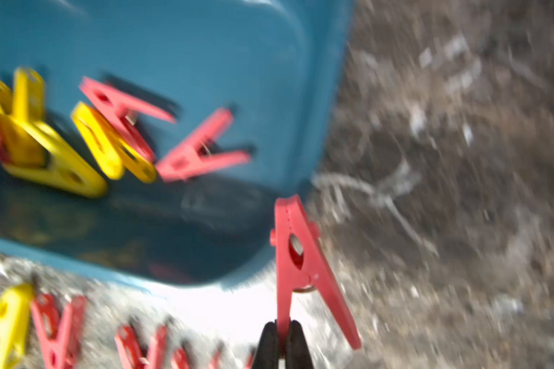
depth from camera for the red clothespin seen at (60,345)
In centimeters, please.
16.4 cm

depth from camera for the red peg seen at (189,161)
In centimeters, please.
14.6 cm

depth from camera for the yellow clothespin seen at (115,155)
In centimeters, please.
13.5 cm

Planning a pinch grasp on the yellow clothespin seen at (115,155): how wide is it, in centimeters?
2.1 cm

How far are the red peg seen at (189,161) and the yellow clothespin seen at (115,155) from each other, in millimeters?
39 mm

